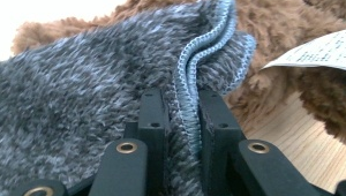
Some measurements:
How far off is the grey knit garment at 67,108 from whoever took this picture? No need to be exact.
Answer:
around 11 cm
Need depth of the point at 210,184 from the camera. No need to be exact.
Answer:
around 8 cm
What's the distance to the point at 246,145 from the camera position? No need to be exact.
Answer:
around 8 cm
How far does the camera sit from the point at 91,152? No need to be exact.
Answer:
around 11 cm
